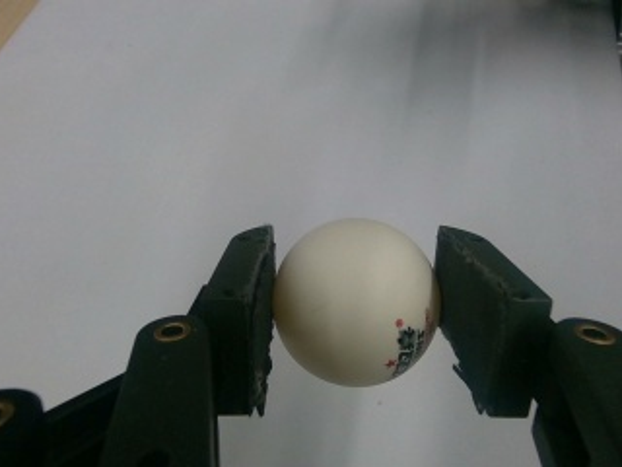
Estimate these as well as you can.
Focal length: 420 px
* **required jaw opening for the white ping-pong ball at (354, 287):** 32 millimeters.
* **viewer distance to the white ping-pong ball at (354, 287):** 76 millimeters.
